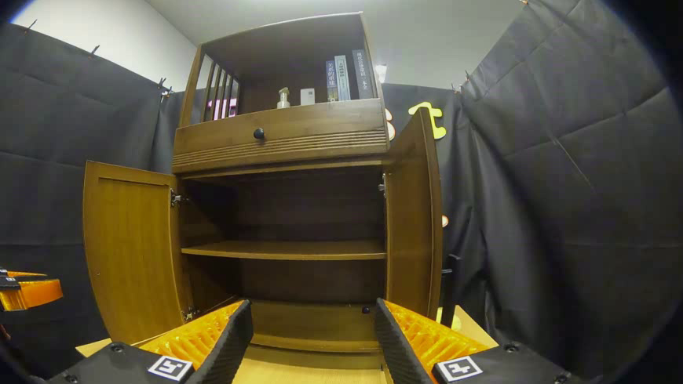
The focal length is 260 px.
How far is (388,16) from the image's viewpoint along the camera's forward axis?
4.664 feet

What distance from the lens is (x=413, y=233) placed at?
1.026 feet

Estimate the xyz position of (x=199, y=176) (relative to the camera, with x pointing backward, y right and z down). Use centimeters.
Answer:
(-56.8, -36.0, -4.7)

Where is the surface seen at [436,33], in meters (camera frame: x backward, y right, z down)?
(-1.473, 0.760, -1.371)

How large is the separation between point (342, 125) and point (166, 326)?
2.439 feet

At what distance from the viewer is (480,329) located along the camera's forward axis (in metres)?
0.623

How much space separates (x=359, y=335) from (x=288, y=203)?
0.575 m

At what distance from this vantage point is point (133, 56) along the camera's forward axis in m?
1.167

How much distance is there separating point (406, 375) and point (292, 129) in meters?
0.560

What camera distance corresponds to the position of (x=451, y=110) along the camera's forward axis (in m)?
1.404

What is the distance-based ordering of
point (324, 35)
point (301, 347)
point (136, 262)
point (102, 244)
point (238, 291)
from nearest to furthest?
point (102, 244) < point (136, 262) < point (301, 347) < point (324, 35) < point (238, 291)

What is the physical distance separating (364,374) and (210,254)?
537 mm

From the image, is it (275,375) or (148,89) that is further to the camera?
(148,89)

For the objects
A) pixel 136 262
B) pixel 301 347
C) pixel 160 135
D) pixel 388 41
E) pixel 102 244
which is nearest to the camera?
pixel 102 244

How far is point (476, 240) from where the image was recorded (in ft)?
3.839

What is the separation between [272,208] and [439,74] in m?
1.511

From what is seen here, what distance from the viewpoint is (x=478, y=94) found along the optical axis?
1128mm

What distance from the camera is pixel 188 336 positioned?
81 mm

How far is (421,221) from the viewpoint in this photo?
0.890ft

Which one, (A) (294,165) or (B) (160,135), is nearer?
(A) (294,165)

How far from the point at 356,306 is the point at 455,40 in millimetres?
2122

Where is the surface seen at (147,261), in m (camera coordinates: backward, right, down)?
(-0.458, -0.464, 0.191)
